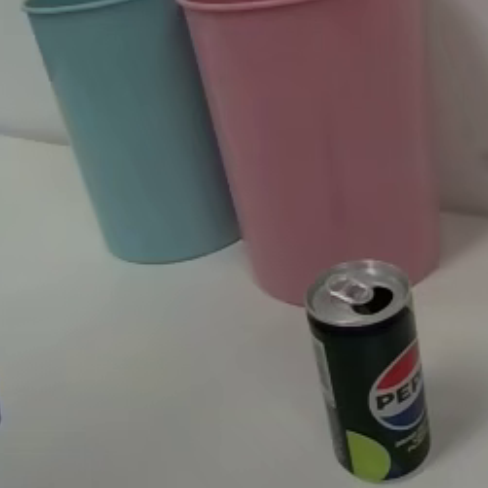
Q1. will need to grip the aluminum can at <372, 372>, how wide is it
(in centimetres) Round it.
A1. 5 cm

Q2. Length of the aluminum can at <372, 372> (centimetres)? Round it.
A2. 11 cm

